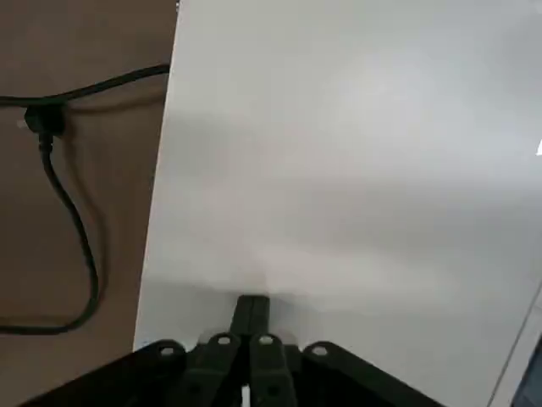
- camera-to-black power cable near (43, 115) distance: 31.5 cm
